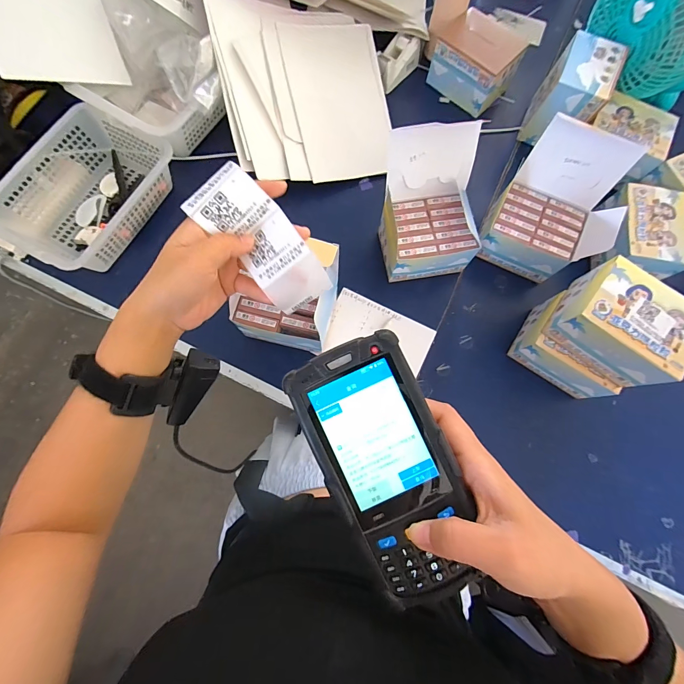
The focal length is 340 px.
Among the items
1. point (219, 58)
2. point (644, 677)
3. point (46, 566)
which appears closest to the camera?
point (644, 677)

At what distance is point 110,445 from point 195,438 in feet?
3.300

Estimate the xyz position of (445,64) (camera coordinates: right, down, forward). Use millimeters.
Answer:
(205, -548, 668)

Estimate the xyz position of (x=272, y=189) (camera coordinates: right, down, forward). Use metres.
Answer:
(-0.054, -0.118, 0.262)

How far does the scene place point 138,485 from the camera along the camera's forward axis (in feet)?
4.081

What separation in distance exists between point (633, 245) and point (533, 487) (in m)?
0.424

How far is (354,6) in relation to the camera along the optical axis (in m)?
0.661

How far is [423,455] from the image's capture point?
197 mm

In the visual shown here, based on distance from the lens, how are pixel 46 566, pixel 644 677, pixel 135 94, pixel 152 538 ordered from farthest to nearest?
pixel 152 538 → pixel 135 94 → pixel 46 566 → pixel 644 677

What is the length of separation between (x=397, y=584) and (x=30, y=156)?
78.2 centimetres

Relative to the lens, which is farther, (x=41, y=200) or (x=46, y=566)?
(x=41, y=200)

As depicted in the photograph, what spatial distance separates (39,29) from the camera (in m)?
0.538

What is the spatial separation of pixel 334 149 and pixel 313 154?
0.041 m

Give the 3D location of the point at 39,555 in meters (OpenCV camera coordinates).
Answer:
(-0.201, 0.142, 0.224)

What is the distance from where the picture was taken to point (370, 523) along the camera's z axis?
19.4cm

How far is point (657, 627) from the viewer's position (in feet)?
0.647

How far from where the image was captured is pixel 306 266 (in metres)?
0.278

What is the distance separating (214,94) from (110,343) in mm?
513

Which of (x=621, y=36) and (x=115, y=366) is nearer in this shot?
(x=115, y=366)

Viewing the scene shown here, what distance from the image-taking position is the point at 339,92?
636mm

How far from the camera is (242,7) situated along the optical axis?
0.582 meters

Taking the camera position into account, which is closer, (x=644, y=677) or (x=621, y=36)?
(x=644, y=677)

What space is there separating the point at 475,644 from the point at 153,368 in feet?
0.993
